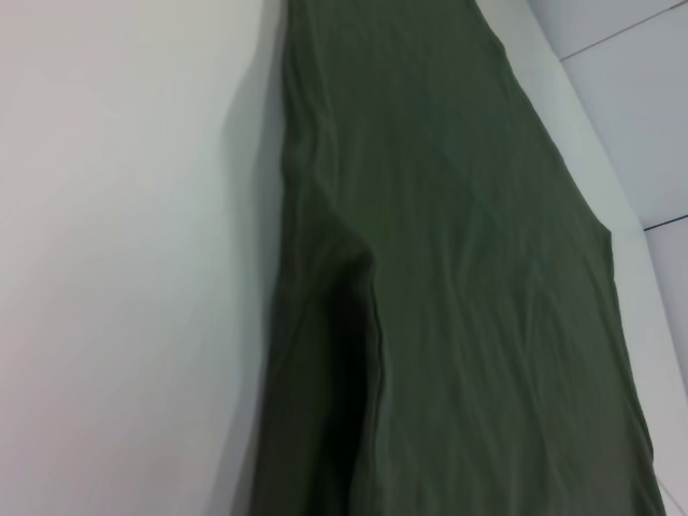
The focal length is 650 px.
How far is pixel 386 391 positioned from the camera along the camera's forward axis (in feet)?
0.802

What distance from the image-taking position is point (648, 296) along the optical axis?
0.915m

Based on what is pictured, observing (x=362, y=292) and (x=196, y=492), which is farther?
(x=362, y=292)

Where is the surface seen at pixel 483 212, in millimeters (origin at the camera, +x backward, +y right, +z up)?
(-417, 93, 31)

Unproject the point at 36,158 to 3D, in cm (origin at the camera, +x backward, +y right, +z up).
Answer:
(-15.6, -7.1, 2.4)

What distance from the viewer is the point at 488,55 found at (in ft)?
1.858

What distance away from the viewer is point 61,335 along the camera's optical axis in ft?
0.483

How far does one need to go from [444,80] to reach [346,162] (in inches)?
7.41

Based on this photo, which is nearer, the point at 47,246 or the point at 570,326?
the point at 47,246

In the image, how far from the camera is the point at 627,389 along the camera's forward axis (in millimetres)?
587

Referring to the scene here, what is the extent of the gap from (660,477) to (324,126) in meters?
0.509

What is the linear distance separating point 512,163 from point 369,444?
35.0 centimetres

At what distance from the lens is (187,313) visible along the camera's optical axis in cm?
18.0

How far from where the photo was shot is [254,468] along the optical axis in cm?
18.4

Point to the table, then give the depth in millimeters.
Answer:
(130, 215), 175 millimeters

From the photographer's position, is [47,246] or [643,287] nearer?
[47,246]

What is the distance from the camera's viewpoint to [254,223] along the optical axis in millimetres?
219

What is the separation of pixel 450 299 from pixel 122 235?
7.79 inches
